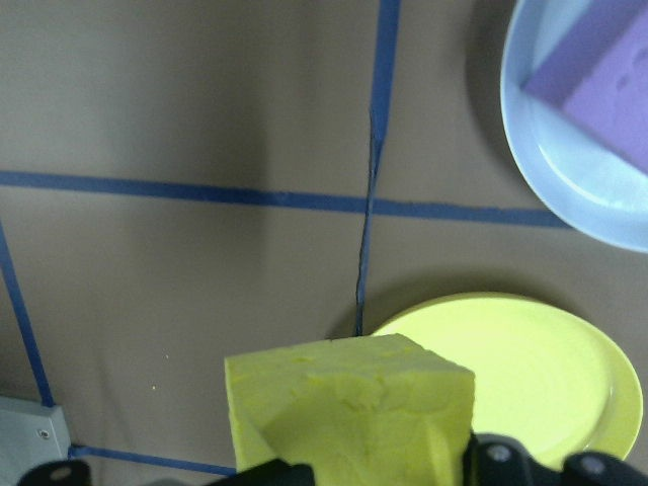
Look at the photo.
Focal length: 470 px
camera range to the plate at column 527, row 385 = 33.2 cm
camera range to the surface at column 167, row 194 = 30.0 cm
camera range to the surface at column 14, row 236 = 34.0 cm
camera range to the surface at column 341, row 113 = 26.4 cm
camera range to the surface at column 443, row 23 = 24.3 cm
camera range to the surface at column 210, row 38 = 26.0 cm
